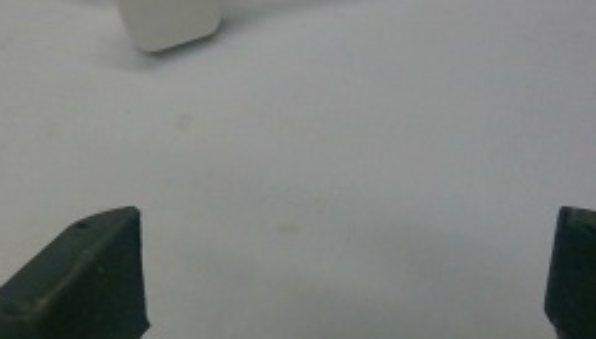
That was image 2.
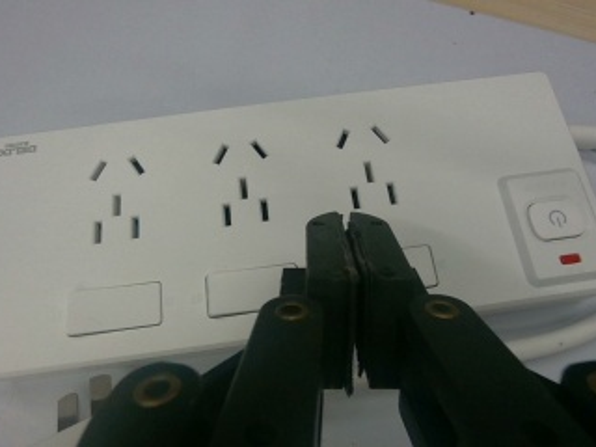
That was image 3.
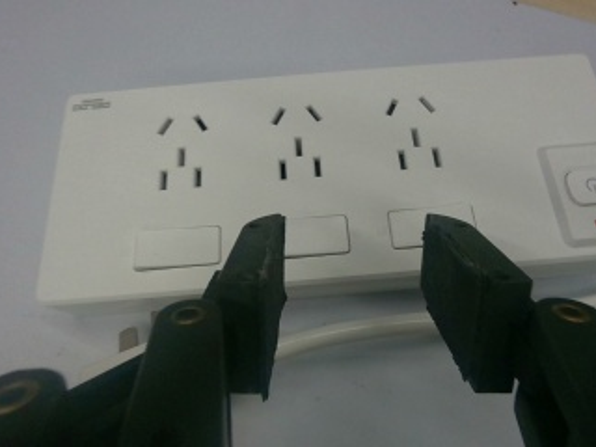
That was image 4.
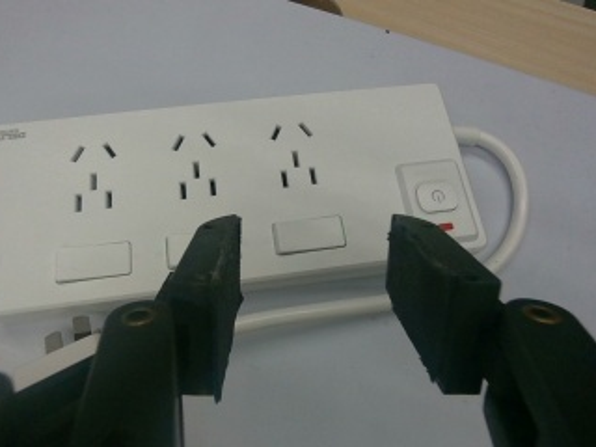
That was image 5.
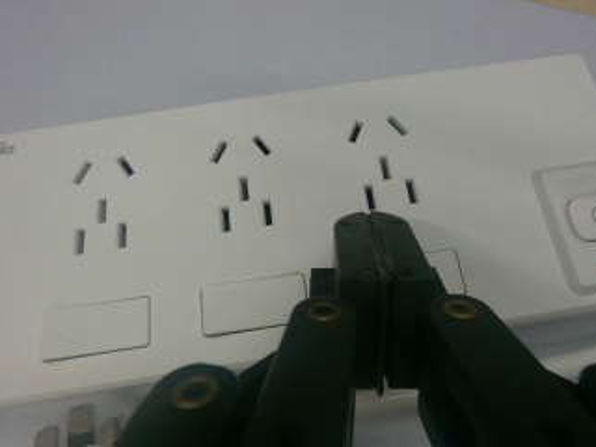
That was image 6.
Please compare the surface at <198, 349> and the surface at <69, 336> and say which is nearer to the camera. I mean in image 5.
The surface at <198, 349>.
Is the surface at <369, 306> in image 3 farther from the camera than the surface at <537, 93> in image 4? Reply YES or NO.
NO.
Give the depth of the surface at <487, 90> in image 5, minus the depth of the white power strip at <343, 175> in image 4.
3 inches.
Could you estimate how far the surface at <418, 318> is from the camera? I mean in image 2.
About 6 inches.
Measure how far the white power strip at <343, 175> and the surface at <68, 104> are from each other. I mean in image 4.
About 5 inches.
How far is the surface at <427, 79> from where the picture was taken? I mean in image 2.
About 8 inches.
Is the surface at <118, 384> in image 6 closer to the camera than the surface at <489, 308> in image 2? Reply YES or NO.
YES.
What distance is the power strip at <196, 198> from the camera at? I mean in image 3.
About 6 inches.
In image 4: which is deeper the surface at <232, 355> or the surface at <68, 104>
The surface at <68, 104>.
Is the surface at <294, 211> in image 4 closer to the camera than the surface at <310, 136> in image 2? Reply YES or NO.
YES.
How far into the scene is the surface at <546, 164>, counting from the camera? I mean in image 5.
About 9 inches.
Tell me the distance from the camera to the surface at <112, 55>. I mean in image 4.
About 8 inches.
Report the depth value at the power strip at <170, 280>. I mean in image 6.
About 5 inches.
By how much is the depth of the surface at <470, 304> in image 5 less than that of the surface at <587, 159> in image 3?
4 inches.
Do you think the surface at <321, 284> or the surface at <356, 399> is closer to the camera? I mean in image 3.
The surface at <321, 284>.
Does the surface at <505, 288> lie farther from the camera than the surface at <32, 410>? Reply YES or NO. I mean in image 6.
NO.
